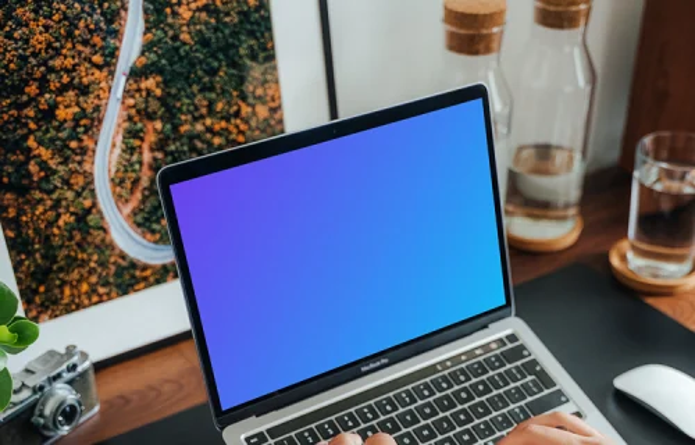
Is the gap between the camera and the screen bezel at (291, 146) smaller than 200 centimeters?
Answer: Yes.
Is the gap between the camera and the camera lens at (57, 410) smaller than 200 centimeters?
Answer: Yes.
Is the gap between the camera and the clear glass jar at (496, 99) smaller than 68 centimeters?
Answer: No.
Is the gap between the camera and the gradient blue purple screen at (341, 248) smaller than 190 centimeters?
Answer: Yes.
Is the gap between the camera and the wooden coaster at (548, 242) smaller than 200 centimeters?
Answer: Yes.
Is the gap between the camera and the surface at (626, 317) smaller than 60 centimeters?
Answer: No.
